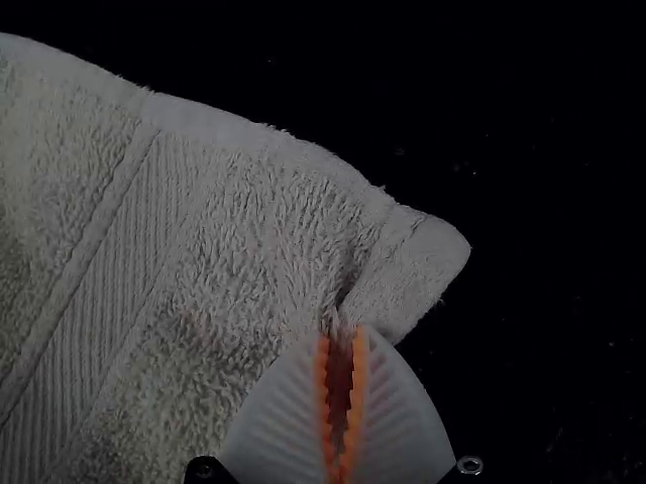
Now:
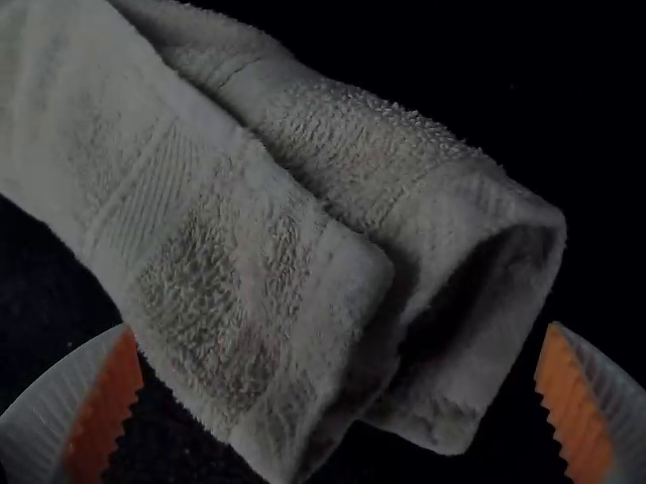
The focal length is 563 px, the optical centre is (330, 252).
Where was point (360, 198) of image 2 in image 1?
moved
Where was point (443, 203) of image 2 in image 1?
moved
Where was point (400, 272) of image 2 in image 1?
moved
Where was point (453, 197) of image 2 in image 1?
moved
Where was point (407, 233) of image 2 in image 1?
moved
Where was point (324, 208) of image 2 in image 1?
moved
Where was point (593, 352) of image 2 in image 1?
on the gripper
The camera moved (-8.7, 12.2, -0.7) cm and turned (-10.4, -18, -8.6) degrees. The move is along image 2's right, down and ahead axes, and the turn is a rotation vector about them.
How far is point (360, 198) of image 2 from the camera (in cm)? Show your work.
In image 1: it moved, so can't triangulate
Depth ~ 11.2 cm
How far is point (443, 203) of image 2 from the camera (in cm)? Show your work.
In image 1: it moved, so can't triangulate
Depth ~ 10.1 cm
